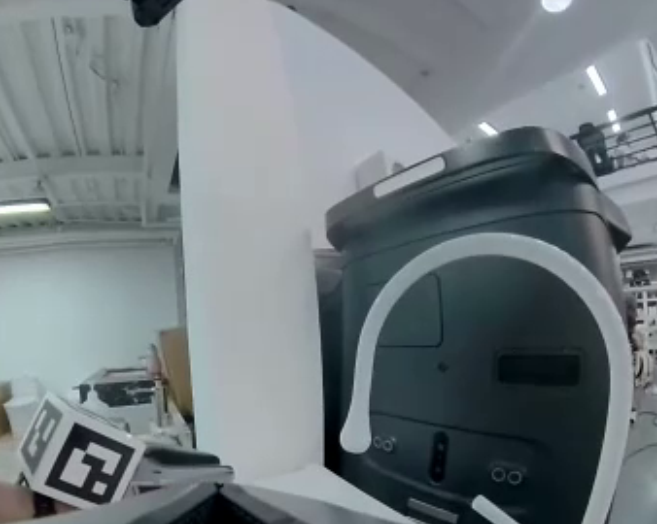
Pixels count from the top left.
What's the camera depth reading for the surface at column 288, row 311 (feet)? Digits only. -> 1.9
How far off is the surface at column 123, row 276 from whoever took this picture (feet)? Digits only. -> 10.7
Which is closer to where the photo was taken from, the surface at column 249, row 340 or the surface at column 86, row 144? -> surface at column 249, row 340
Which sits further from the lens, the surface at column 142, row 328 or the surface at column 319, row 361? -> surface at column 142, row 328
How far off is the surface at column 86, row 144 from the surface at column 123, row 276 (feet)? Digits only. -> 6.2
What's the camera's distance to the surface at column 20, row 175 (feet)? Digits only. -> 5.8
